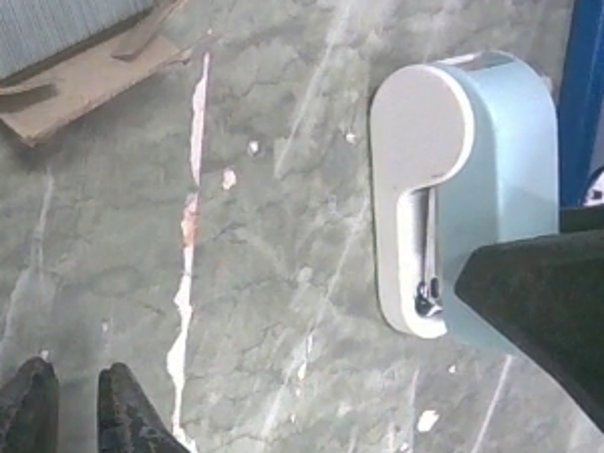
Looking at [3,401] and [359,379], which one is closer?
[3,401]

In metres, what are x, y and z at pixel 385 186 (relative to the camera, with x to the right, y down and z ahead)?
(0.018, -0.009, 0.207)

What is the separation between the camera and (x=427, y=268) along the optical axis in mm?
213

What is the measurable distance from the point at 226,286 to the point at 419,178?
50 millimetres

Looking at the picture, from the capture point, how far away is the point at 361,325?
21.4 centimetres

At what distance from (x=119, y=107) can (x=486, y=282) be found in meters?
0.082

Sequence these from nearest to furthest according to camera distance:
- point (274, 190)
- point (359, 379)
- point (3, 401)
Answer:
point (3, 401), point (274, 190), point (359, 379)

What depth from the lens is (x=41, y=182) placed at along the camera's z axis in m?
0.148

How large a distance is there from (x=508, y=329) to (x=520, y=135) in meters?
0.039

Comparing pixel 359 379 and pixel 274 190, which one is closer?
pixel 274 190

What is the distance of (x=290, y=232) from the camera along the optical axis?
193 mm

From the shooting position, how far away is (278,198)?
18.9 cm

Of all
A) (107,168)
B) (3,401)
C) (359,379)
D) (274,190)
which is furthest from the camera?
(359,379)

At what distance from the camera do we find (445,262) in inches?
8.08

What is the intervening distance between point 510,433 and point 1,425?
0.194 meters

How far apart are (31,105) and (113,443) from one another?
6.3 cm

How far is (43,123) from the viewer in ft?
0.456

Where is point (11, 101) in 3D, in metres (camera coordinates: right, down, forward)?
(-0.047, -0.021, 0.136)

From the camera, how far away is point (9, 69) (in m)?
0.134

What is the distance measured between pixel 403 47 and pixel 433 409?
94 millimetres

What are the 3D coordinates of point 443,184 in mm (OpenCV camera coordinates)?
(29, -9, 199)

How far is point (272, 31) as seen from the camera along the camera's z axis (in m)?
0.182
